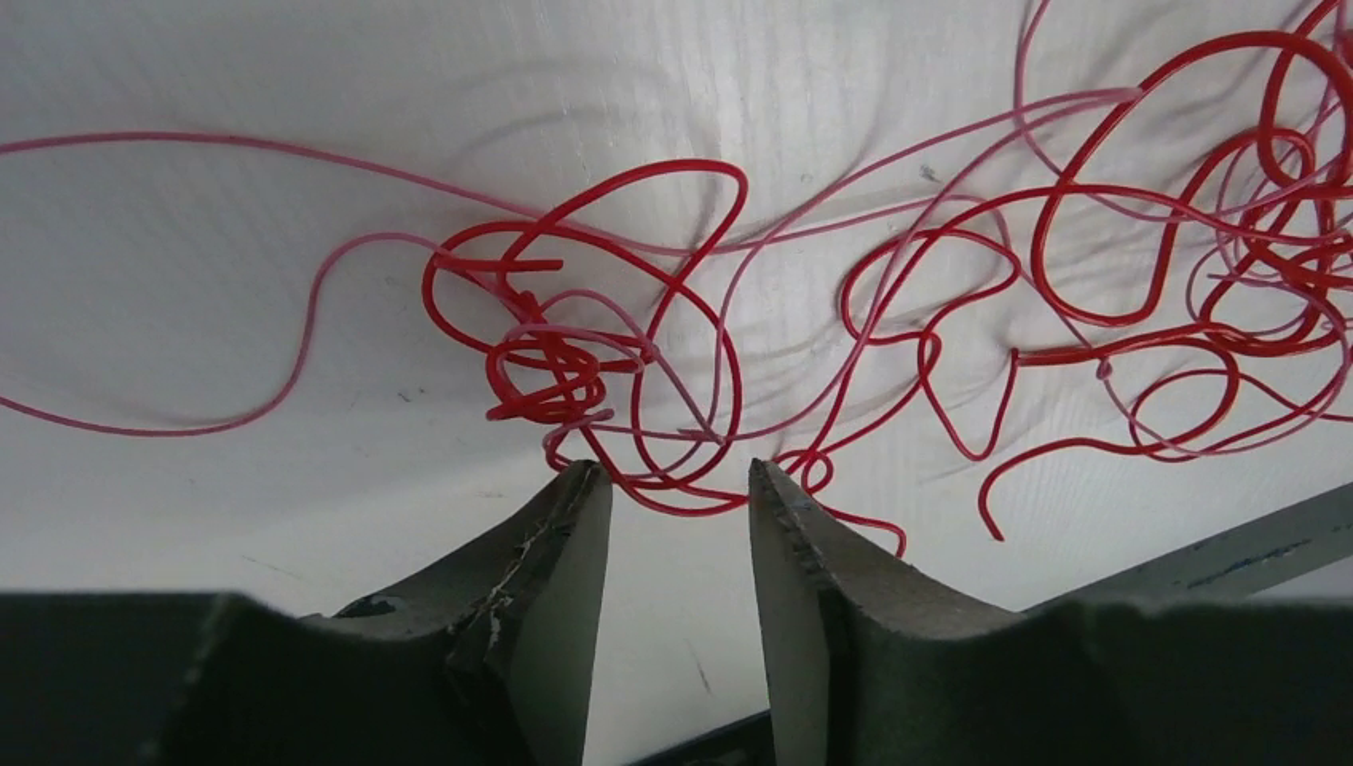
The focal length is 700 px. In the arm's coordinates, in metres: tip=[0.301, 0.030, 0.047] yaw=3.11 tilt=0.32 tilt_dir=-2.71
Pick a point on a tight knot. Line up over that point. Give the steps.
Tight knot: pixel (549, 364)
Where the gripper would land: (649, 391)
Offset right in the picture ~ -0.023 m
Offset up in the picture ~ 0.017 m
Picture right, in the arm's axes = (cos(yaw), sin(yaw)) = (cos(3.11), sin(3.11)) = (-1.000, 0.032)
Picture up, in the arm's axes = (-sin(yaw), cos(yaw)) = (-0.032, -1.000)
Move = offset right * picture right + offset up * picture up = -0.023 * (-1.000, 0.032) + 0.017 * (-0.032, -1.000) = (0.022, -0.018) m
Target = tip + move = (0.301, 0.030) + (0.022, -0.018) = (0.323, 0.012) m
Length of the move = sqrt(0.022**2 + (-0.018)**2) = 0.028 m
Lined up to begin with (within 0.02 m)? 0.028 >= 0.02, so no
